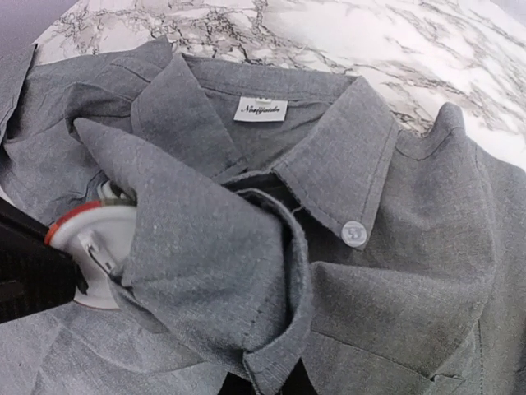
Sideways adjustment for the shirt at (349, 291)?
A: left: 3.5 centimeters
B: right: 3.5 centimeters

B

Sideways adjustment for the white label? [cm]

left: 0.3 centimeters

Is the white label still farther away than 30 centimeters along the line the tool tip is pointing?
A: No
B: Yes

A

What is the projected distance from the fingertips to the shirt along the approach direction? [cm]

1.4 centimeters

